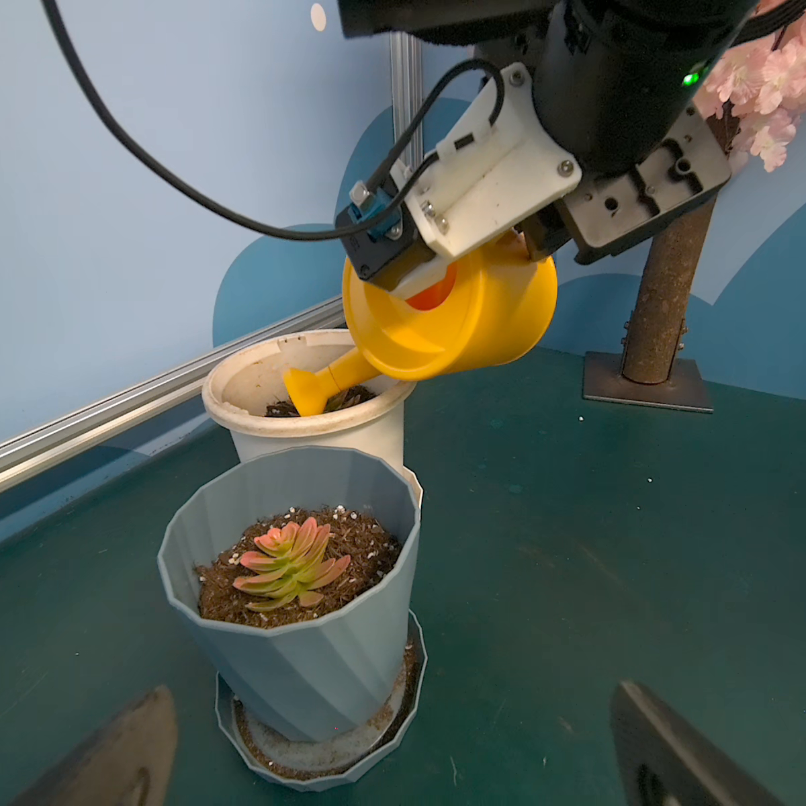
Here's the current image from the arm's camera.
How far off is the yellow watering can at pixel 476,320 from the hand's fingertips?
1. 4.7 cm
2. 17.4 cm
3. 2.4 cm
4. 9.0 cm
2. 17.4 cm
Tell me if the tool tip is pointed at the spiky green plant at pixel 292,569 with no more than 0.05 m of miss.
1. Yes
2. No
2. No
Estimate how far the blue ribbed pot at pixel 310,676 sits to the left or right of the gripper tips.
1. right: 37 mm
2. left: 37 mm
2. left: 37 mm
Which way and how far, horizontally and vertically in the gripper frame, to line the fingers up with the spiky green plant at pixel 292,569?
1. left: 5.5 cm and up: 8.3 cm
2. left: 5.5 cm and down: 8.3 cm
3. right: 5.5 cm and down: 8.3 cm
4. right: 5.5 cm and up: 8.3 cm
2. left: 5.5 cm and down: 8.3 cm
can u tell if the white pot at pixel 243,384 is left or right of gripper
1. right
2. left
2. left
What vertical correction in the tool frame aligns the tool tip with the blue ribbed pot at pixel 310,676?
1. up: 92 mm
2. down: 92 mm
2. down: 92 mm
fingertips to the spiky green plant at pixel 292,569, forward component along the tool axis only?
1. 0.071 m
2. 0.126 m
2. 0.126 m
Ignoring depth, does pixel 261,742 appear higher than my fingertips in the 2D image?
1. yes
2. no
2. no
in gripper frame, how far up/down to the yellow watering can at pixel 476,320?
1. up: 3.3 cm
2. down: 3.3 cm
1. up: 3.3 cm
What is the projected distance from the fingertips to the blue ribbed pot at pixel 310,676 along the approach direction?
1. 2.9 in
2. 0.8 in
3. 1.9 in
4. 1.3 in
1. 2.9 in
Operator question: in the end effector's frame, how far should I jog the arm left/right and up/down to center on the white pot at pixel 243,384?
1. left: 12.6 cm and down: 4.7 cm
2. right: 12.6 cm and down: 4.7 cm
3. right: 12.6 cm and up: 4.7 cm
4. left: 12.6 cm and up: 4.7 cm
1. left: 12.6 cm and down: 4.7 cm
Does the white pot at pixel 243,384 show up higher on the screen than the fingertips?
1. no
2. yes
2. yes
